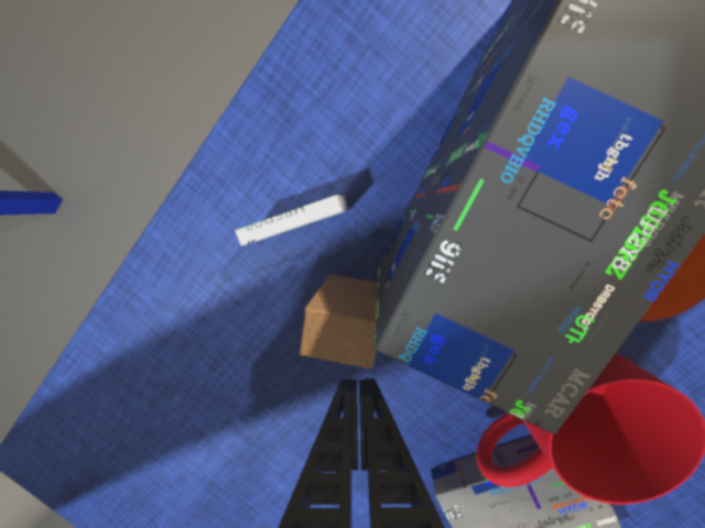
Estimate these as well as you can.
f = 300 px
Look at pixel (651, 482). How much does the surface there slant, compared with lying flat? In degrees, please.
90
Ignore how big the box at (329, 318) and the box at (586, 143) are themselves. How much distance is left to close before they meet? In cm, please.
1
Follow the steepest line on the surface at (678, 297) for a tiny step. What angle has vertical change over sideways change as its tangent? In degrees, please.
0
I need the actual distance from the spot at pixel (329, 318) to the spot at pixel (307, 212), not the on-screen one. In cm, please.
7
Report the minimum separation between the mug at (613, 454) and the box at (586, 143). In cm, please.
5
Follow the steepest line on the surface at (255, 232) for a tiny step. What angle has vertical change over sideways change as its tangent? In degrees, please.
0
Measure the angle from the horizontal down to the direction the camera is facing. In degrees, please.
77
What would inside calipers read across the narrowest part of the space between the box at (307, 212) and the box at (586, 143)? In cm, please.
4
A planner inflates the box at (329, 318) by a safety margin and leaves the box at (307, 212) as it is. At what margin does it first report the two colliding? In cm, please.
4
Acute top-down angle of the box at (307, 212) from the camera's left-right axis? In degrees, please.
18
